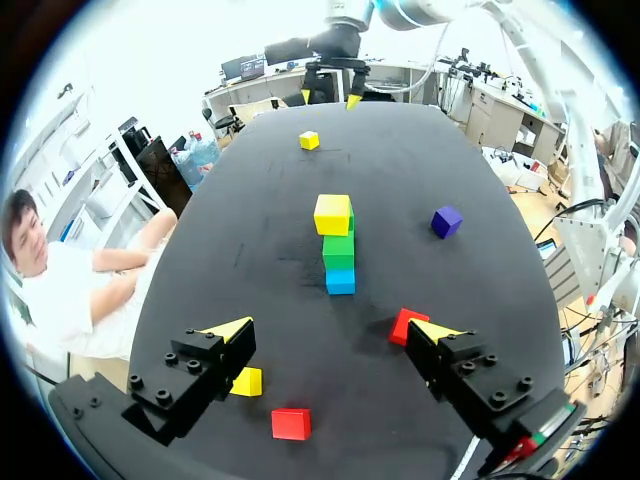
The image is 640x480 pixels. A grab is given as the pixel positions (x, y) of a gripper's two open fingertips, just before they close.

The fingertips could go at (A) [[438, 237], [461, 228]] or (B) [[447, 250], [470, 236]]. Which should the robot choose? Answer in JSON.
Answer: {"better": "A", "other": "misses"}

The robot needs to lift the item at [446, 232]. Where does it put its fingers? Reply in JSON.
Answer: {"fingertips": [[423, 224], [464, 230]]}

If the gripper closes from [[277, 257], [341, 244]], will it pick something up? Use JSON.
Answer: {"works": false, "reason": "finger_hits_object"}

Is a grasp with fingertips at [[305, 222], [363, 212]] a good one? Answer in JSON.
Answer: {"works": true}

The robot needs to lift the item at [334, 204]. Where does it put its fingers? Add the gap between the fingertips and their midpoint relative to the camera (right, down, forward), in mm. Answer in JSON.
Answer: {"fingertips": [[310, 235], [362, 236]], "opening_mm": 54, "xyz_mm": [6, -9, 214]}

